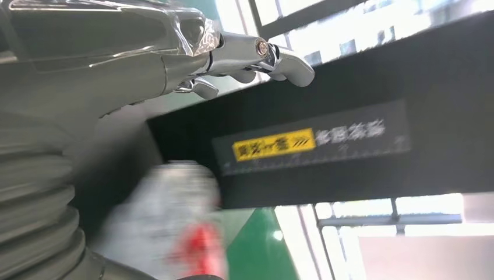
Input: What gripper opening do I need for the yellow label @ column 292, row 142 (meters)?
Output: 0.020 meters
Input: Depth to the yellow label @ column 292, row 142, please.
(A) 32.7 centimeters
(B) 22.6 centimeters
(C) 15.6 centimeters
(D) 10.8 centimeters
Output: (B)
